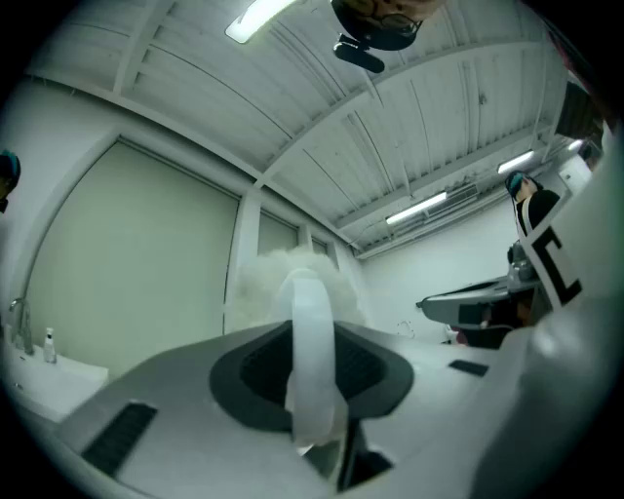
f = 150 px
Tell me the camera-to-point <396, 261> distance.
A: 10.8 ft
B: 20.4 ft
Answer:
A: 10.8 ft
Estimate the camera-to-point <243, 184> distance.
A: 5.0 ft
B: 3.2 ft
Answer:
A: 5.0 ft
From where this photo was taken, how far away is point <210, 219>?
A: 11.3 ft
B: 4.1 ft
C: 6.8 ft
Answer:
B: 4.1 ft
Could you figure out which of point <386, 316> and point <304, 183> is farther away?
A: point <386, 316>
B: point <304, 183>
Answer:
A: point <386, 316>
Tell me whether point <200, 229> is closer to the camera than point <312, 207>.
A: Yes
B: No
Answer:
A: Yes
